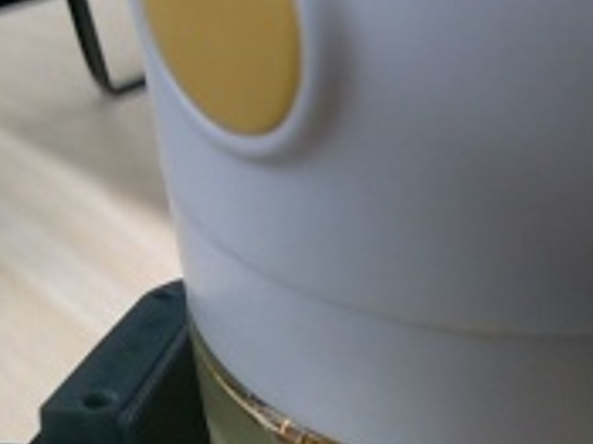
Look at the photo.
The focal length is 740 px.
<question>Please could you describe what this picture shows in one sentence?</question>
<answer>A blurry close-up shows a smooth, pale grey rounded object with a yellow oval on its side and a greenish section below, next to a dark block-like part and above a light surface.</answer>
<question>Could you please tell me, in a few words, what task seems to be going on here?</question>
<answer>Possibly reaching for or gripping a container</answer>
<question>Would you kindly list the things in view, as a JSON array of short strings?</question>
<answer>["pale grey rounded object with a yellow oval", "dark green-black block-like part with a hole", "thin black bent bar", "light wood-like surface"]</answer>
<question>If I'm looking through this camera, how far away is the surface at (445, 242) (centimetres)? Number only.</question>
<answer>5.0</answer>
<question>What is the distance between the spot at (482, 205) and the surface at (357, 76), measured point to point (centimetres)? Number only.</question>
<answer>1.2</answer>
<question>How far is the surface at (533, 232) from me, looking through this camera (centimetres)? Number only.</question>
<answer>4.9</answer>
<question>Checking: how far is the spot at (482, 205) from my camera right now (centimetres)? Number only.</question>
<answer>4.8</answer>
